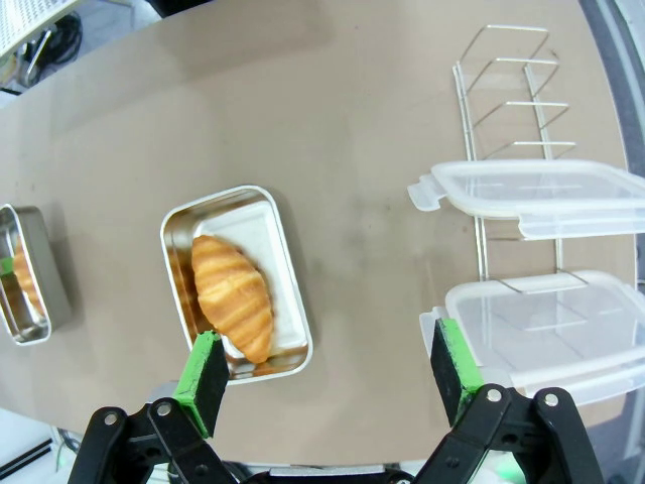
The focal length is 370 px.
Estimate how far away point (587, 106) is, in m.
0.32
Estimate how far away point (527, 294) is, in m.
0.31
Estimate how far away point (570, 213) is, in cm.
19.3
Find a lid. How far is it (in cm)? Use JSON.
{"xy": [565, 206], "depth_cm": 19.4}
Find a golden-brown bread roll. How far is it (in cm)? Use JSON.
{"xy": [234, 299], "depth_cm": 34.6}
